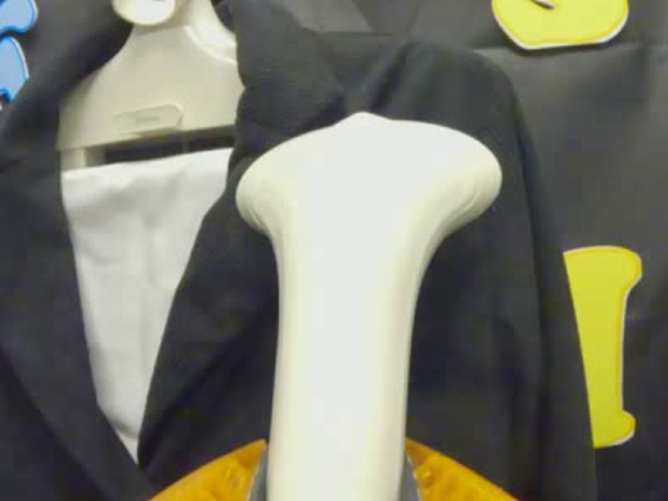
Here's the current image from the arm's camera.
Comparing the spot at (623, 127) and the white shirt at (136, 288), the smaller distance from the camera belongs to the white shirt at (136, 288).
Looking through the camera, the garment steamer at (342, 373) is about 12.4 cm away.
Measured point to point, the black jacket at (12, 322) and the white shirt at (136, 288) are 8.2 cm apart.
The distance of the garment steamer at (342, 373) from the spot at (518, 51) is about 64.3 cm.
The distance of the spot at (542, 479) from the spot at (244, 127) is about 28.4 cm.
The distance between the lens and the black jacket at (12, 322) is 27.4 cm.
Going straight from the spot at (432, 327) to the spot at (153, 275) covers 15.0 cm.
